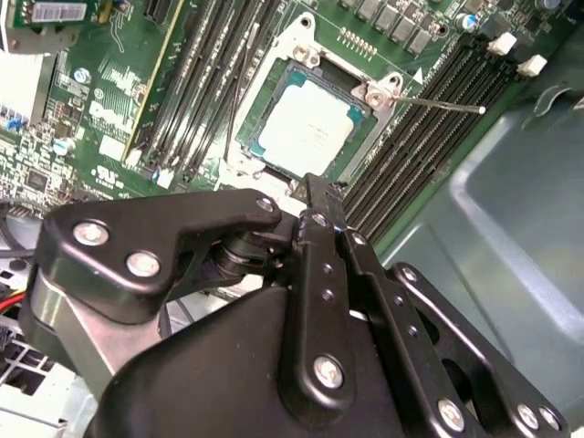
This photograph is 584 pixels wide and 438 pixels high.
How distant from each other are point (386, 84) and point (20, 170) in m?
0.227

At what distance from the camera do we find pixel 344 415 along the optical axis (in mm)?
63

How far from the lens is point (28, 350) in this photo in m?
0.235

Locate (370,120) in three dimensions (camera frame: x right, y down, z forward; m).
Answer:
(0.045, -0.054, 0.204)

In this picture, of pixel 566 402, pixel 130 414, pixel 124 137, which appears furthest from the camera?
pixel 124 137

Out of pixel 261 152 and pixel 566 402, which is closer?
pixel 566 402

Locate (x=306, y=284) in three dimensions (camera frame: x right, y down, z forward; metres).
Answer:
(0.004, 0.015, 0.083)

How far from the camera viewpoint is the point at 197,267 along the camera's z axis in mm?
100

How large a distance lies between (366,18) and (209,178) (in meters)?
0.124

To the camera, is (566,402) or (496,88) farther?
(496,88)

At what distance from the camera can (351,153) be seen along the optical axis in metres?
0.213

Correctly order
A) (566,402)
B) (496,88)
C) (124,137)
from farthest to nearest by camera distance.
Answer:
(124,137) > (496,88) > (566,402)

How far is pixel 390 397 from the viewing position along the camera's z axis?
0.073 m

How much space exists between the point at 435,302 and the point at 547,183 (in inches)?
3.80

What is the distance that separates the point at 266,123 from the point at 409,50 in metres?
0.083

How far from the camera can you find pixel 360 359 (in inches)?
3.09

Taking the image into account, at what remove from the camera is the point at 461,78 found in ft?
0.618

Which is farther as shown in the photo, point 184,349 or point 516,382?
point 516,382

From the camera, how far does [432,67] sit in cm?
19.0

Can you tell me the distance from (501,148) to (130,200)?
0.645ft

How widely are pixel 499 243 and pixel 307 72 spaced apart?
0.415 feet

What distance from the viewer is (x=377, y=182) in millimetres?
221

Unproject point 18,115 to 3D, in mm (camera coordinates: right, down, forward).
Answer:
(-153, -57, 200)
